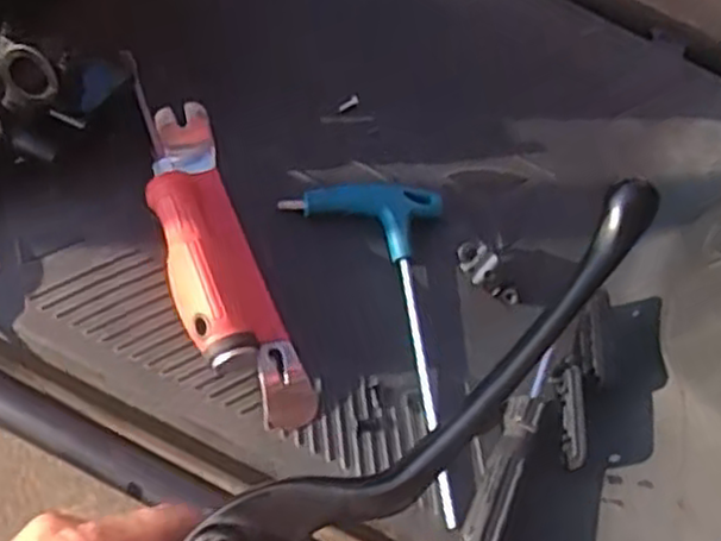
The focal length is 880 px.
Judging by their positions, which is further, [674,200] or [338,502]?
[674,200]

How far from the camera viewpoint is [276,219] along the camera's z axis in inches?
19.87

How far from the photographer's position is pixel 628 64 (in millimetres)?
618

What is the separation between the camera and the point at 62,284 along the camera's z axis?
0.467 meters

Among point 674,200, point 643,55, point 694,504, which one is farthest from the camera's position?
point 643,55

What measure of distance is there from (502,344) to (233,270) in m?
0.158

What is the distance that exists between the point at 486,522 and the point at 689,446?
0.376ft

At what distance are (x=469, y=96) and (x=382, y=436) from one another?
23.9cm

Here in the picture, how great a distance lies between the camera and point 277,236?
50.1 centimetres

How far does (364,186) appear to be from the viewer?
0.524 metres

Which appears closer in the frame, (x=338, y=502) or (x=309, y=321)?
(x=338, y=502)

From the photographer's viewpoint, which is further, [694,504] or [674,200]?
[674,200]

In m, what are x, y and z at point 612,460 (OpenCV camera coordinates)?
(0.134, 0.102, 0.469)

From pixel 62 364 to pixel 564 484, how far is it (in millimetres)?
274

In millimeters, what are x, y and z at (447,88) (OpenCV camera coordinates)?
(57, -119, 576)

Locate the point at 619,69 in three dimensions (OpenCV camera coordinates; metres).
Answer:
(0.181, -0.140, 0.615)

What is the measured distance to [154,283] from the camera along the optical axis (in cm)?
47.2

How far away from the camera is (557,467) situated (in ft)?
1.554

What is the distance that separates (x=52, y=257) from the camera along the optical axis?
473mm

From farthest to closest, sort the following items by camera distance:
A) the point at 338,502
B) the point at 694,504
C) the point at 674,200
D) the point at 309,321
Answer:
the point at 674,200, the point at 309,321, the point at 694,504, the point at 338,502

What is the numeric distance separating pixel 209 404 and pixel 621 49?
0.386 metres

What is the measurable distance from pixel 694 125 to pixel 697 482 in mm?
259

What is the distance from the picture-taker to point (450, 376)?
490 mm
